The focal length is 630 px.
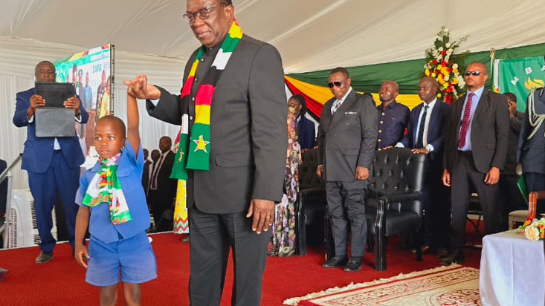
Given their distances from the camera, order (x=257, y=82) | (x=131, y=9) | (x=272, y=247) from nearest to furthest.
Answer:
1. (x=257, y=82)
2. (x=272, y=247)
3. (x=131, y=9)

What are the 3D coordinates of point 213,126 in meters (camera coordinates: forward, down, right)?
(2.79, -0.12, -0.26)

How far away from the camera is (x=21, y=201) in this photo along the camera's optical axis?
7220 mm

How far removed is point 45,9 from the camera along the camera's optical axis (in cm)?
761

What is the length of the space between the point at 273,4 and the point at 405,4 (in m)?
2.09

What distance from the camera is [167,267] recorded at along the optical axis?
220 inches

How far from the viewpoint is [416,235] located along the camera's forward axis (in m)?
5.96

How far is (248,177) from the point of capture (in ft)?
9.19

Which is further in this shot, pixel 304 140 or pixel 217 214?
pixel 304 140

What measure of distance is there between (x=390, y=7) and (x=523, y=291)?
6.32 meters

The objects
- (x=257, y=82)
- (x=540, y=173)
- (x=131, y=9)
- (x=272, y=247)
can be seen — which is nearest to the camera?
(x=257, y=82)

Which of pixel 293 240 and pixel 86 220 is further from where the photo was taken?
pixel 293 240

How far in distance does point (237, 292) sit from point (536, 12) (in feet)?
22.4

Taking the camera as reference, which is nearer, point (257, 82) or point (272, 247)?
point (257, 82)

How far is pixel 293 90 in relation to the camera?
10.8 metres

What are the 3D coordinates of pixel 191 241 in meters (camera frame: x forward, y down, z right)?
(2.92, 0.41, -0.38)

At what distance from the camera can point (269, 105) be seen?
108 inches

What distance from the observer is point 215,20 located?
2.78 m

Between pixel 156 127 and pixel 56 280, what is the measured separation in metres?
5.45

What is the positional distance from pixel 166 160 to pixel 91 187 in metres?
6.00

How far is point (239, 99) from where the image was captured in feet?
9.11

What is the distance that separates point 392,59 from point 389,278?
538 centimetres

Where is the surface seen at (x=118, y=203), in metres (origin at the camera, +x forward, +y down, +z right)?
(2.88, 0.23, -0.70)
